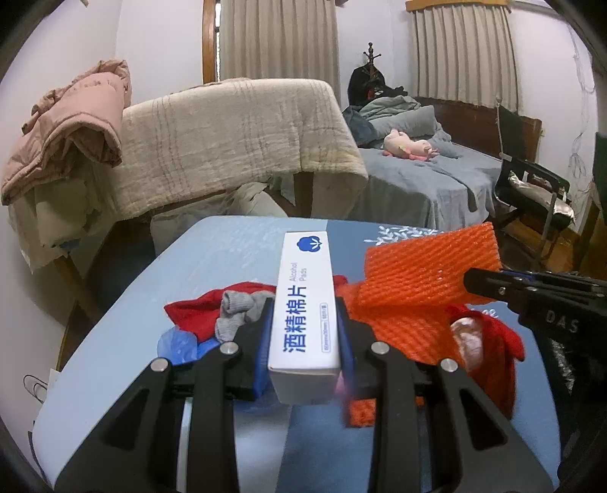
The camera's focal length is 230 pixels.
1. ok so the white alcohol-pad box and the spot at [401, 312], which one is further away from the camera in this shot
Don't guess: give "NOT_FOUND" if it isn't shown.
spot at [401, 312]
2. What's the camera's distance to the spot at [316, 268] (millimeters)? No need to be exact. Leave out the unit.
135
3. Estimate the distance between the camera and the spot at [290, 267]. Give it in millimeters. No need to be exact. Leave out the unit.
136
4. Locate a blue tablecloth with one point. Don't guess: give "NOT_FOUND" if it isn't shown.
[213, 257]
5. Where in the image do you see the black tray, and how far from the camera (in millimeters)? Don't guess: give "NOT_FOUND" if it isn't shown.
NOT_FOUND
